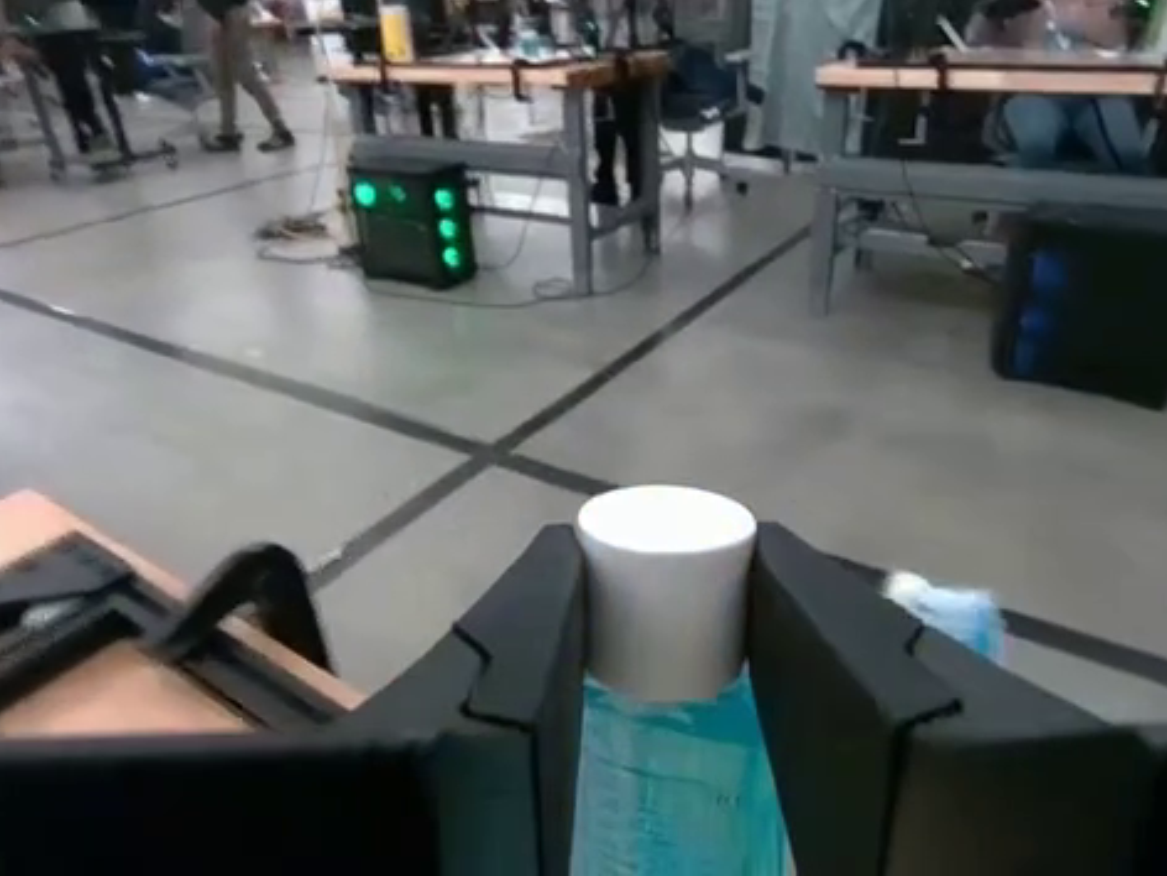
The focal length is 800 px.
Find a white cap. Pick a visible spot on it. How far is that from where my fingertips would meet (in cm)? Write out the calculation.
Where the fingertips would meet: at (671, 561), depth ~ 10.9 cm
White cap: at (666, 580), depth ~ 9.3 cm
Forward = object depth - fingertip depth = 9.3 - 10.9 = -1.6 cm
Right of the fingertips ~ -0.2 cm
Down from the fingertips ~ 0.0 cm
Total distance = sqrt(forward**2 + right**2 + down**2) = sqrt((-1.6)**2 + (-0.2)**2 + 0.0**2) = 1.6 cm
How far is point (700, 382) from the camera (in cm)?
248.7
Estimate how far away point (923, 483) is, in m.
1.964
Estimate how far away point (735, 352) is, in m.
2.673
